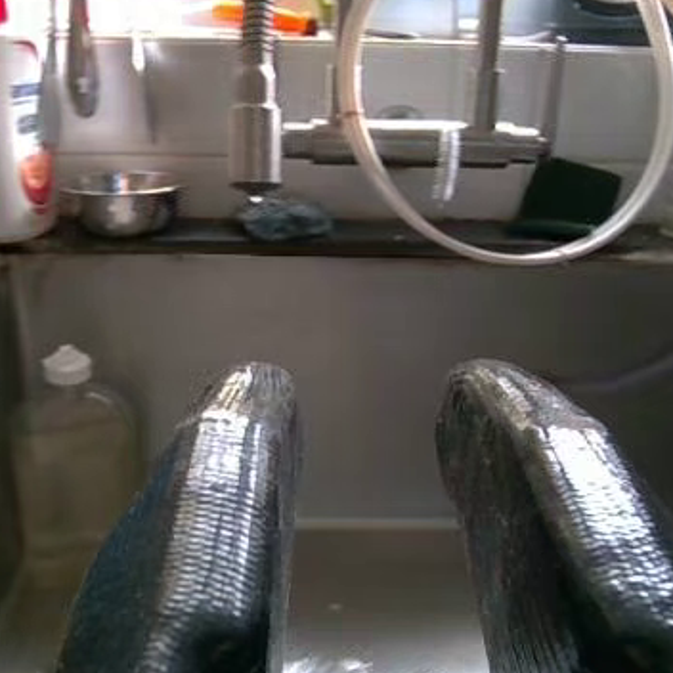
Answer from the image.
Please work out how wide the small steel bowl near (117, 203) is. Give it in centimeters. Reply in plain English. I'd estimate 6.6cm.
